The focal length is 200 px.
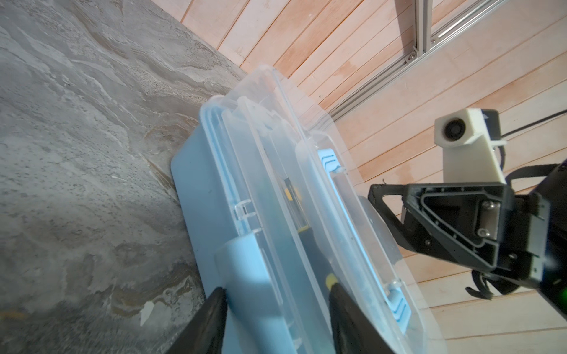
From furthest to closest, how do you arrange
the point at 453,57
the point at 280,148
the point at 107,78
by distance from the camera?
the point at 453,57 > the point at 107,78 > the point at 280,148

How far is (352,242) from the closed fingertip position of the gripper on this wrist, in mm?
52

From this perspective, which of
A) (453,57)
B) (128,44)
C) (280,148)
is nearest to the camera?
(280,148)

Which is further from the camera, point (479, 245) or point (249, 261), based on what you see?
point (479, 245)

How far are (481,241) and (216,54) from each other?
0.441 metres

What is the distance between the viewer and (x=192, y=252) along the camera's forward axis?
17.2 cm

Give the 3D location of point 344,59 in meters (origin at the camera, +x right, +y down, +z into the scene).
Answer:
(0.194, -0.335, 0.577)

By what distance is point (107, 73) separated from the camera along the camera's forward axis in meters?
0.185

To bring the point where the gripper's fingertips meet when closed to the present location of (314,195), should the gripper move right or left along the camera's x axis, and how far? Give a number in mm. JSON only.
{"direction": "right", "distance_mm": 24}

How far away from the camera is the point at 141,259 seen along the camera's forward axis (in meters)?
0.142

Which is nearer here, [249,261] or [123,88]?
[249,261]

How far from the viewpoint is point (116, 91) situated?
0.184m

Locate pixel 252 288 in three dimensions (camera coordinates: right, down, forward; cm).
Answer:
(-1.2, 4.6, 9.2)

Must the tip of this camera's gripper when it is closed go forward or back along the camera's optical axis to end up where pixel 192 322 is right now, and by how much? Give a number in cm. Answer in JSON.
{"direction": "back", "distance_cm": 2.2}

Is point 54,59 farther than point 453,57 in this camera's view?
No

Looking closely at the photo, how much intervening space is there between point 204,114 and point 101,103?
9.6cm

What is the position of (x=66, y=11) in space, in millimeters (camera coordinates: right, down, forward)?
(-192, -147, 181)

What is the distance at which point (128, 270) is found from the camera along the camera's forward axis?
5.27 inches

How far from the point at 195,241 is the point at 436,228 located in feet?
0.649

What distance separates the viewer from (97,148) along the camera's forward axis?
0.151m

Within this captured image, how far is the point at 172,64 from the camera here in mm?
261

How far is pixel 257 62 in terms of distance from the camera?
482mm

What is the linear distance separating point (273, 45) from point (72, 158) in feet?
1.477

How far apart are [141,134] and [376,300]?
21.9cm

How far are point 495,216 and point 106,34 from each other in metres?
0.386

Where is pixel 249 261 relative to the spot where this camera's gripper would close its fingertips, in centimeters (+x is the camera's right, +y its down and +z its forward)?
(-1.3, -1.6, 0.1)

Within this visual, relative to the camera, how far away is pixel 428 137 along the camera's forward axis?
618mm
